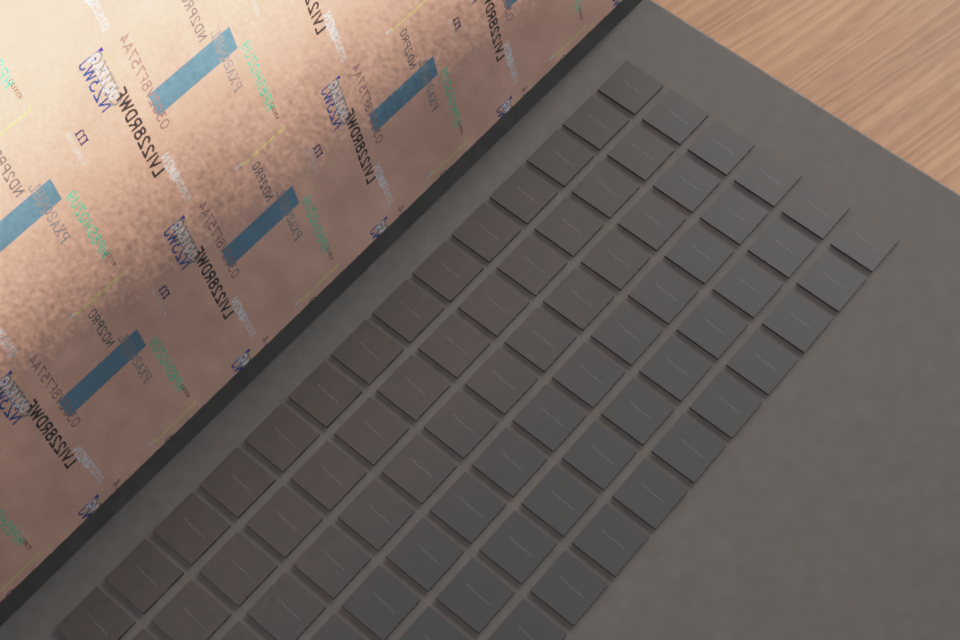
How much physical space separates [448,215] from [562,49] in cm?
7.1

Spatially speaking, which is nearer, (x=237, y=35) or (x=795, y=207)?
(x=237, y=35)

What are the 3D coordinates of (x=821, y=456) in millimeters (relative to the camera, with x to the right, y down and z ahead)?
(102, 41, 469)

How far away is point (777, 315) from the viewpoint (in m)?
0.491

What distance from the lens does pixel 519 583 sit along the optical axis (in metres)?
0.450

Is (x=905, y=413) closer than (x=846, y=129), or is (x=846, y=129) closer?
(x=905, y=413)

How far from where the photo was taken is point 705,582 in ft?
1.477

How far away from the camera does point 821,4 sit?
56.8 centimetres

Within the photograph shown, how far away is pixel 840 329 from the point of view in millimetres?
490

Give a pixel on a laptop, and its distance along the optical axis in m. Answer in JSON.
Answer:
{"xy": [460, 333], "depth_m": 0.488}

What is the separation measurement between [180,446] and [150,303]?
0.190ft

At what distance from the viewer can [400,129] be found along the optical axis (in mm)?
479

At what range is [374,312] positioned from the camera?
49.1 centimetres

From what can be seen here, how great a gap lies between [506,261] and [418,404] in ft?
0.188

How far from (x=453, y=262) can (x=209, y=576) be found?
0.125 m

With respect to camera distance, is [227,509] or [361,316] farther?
[361,316]

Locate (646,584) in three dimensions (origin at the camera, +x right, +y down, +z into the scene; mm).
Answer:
(48, 76, 450)

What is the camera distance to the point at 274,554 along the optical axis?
45.4cm
